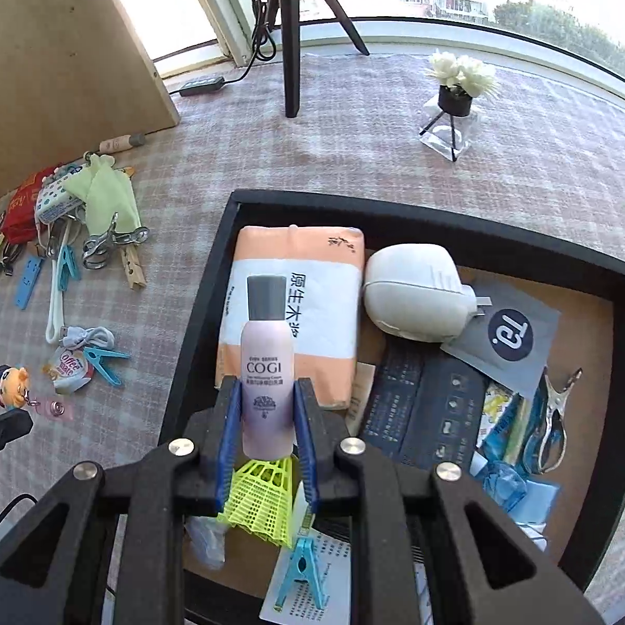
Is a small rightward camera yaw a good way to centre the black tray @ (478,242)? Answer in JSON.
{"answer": "yes"}
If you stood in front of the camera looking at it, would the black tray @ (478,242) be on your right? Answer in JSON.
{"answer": "no"}
